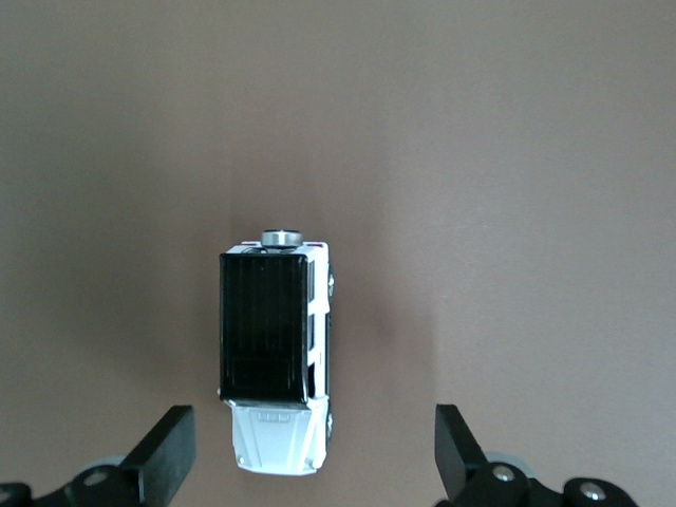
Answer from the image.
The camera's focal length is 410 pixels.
Question: For this image, determine the depth of pixel (533, 340). (Unit: mm)
Answer: 224 millimeters

Question: Let me know the depth of the white jeep toy at (274, 359). (Unit: mm)
Answer: 191 millimeters

Question: Estimate the distance that separates pixel (414, 149) and pixel (533, 340). (Unit: mm)
Answer: 125 millimeters

Question: Please compute the straight-line distance between the white jeep toy at (274, 359) and pixel (423, 220). (Unit: mm)
Answer: 110 millimeters

Question: Pixel (414, 149) — depth (mm)?
Answer: 230 millimeters

Question: Can you tell how far pixel (319, 415) is from the camera (mm)?
Answer: 207 millimeters

